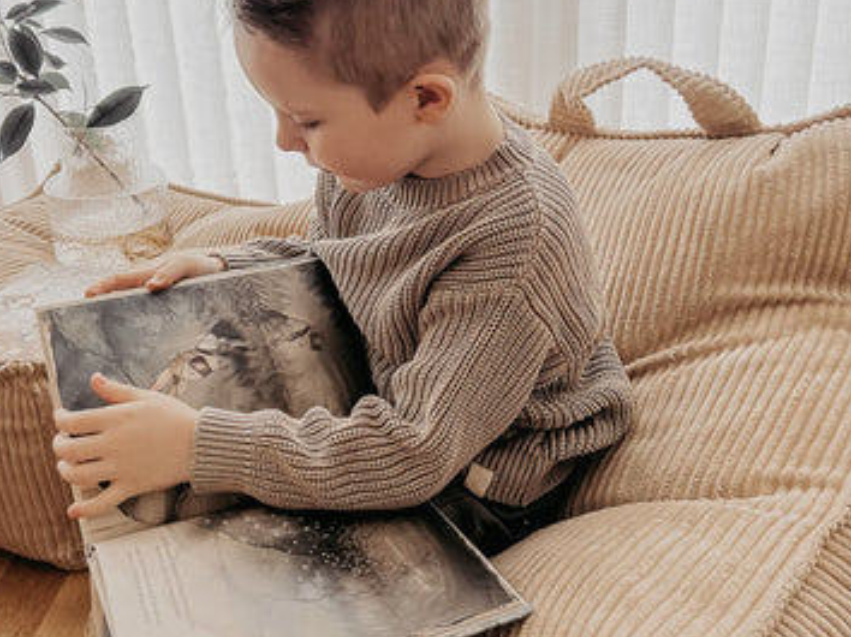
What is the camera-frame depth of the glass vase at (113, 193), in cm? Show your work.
Opposite edges: (102, 129), (102, 276)
Real span across the line of sight ≈ 20.6 cm
Apparent span = 276 - 129 = 147 px
Focal length ≈ 1040 px
Distance = focal length × real span / apparent span = 1040 × 20.6 / 147 = 145.7 cm
